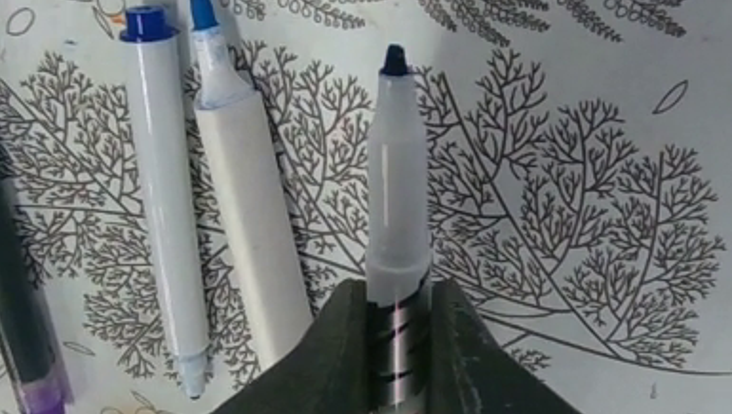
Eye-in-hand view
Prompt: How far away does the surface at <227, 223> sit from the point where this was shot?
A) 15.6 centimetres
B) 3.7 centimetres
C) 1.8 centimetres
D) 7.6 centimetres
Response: A

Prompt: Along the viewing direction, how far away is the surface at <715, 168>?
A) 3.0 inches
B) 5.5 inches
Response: B

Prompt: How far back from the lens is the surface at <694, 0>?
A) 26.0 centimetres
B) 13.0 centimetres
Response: B

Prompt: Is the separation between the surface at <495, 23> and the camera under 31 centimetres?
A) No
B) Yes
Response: B

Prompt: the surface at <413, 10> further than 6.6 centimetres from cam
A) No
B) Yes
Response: B

